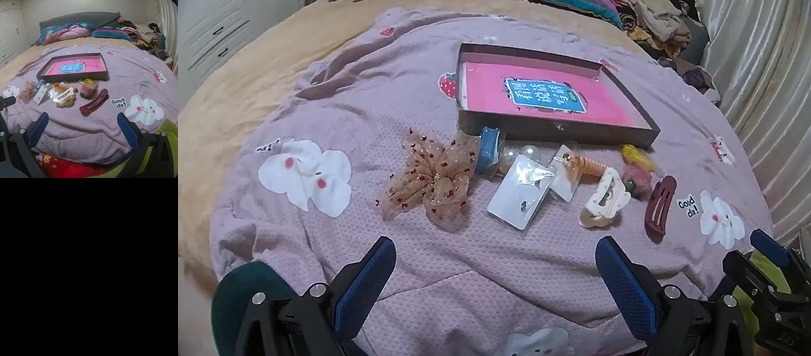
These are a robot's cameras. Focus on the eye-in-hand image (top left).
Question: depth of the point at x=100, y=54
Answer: Around 47.4 cm.

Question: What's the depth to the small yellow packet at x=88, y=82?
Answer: Somewhere near 28.4 cm.

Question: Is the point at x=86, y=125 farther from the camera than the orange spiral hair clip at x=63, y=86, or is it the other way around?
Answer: It's the orange spiral hair clip at x=63, y=86.

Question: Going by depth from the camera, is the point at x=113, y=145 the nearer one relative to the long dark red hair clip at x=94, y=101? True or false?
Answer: True.

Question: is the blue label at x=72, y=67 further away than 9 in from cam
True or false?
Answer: True.

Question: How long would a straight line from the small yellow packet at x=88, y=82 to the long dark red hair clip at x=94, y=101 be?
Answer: Best guess: 7.1 cm.

